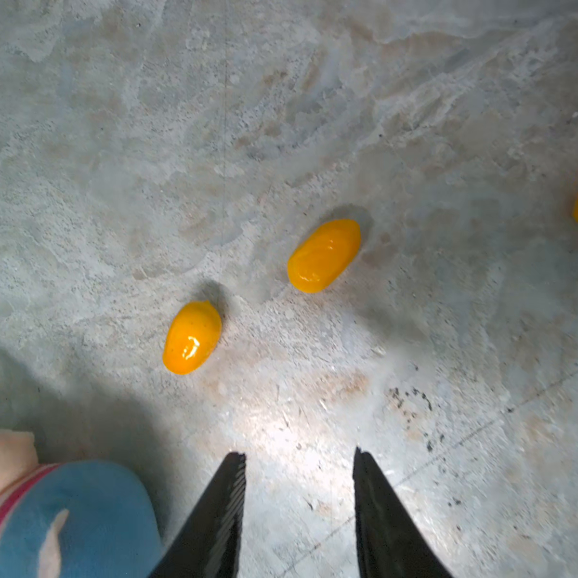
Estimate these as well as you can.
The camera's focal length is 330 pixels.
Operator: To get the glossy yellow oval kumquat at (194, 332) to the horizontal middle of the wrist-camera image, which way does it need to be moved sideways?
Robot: right
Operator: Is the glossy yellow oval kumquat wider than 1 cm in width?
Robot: yes
